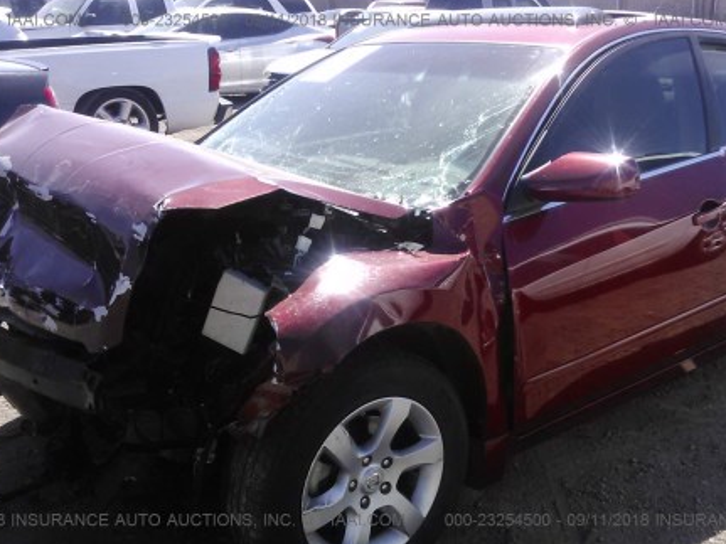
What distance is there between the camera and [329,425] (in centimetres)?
261

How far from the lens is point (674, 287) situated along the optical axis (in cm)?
357

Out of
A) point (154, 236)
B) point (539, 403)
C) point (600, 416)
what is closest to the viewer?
point (154, 236)

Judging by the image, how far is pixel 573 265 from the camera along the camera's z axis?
3171 millimetres

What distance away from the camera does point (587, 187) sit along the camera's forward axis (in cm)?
291

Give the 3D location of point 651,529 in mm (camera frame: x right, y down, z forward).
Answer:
(1043, 934, 3228)

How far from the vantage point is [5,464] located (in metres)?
3.71

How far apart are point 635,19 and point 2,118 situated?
4.24 metres

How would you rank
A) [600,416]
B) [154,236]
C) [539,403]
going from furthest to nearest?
[600,416], [539,403], [154,236]

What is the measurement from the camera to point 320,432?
8.54ft

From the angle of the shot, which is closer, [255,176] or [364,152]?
[255,176]

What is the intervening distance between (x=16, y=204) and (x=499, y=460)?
73.6 inches

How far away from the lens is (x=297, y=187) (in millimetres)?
2831

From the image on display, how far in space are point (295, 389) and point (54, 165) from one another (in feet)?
4.15

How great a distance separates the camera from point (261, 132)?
12.7ft

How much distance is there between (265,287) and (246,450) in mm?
462

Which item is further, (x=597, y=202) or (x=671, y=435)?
(x=671, y=435)

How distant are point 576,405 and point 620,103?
118cm

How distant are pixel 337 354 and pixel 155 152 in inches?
40.3

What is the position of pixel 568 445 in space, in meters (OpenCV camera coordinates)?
(0.88, 0.74, 3.85)

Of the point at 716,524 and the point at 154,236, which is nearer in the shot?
the point at 154,236

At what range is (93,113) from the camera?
945 cm

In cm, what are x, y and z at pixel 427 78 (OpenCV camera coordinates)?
(25, -76, 365)
